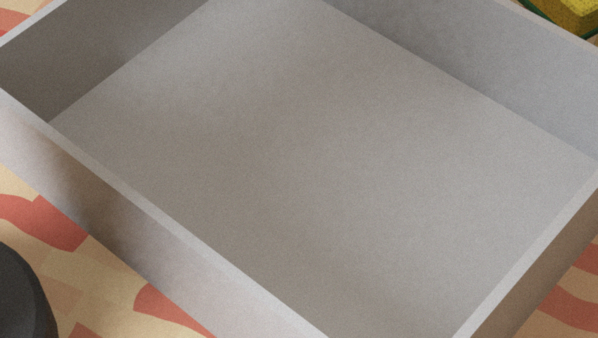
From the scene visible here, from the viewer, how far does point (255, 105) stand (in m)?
0.557

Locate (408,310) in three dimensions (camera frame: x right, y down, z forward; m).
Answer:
(0.052, 0.067, 0.477)

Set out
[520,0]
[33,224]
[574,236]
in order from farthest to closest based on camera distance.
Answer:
[520,0] > [33,224] > [574,236]

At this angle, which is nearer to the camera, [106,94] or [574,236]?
[574,236]

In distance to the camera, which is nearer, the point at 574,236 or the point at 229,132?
the point at 574,236

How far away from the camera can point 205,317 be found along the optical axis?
1.531 feet

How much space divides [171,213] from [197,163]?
0.112ft

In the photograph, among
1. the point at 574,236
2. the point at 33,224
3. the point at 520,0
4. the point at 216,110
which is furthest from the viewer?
the point at 520,0

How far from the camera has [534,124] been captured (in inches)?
21.46

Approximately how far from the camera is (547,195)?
0.517 m

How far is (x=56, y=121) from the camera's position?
1.812ft

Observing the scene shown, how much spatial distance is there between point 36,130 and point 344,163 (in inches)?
6.36

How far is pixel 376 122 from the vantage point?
54.8cm

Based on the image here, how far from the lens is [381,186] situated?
1.712 ft

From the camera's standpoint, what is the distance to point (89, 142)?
1.781 feet

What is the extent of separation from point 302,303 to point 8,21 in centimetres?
26.5

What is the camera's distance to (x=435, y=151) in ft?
1.756

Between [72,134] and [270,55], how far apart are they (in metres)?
0.121

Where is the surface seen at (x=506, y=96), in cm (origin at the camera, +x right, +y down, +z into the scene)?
(11.3, -4.0, 54.6)

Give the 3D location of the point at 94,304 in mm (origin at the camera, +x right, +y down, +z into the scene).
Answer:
(-99, 66, 486)

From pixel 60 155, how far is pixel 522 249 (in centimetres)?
22.8

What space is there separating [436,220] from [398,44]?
124 mm
